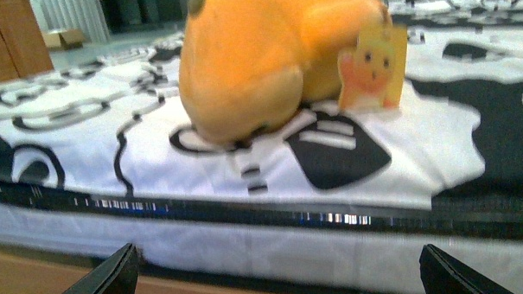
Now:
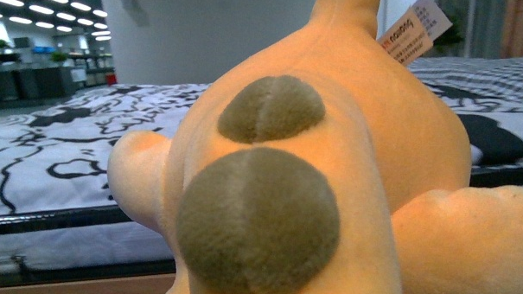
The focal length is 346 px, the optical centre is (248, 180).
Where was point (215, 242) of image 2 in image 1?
moved
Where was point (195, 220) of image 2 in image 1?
moved
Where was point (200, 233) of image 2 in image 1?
moved
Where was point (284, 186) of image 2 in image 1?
moved
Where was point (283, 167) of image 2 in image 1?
moved
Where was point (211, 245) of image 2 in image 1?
moved
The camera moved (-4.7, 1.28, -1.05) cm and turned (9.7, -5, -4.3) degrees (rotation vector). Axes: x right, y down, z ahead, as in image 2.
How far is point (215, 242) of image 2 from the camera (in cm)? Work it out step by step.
Same point in image 1: it moved, so can't triangulate
Estimated depth ~ 6.1 cm
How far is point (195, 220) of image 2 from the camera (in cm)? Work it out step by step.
Same point in image 1: it moved, so can't triangulate
Estimated depth ~ 6.5 cm
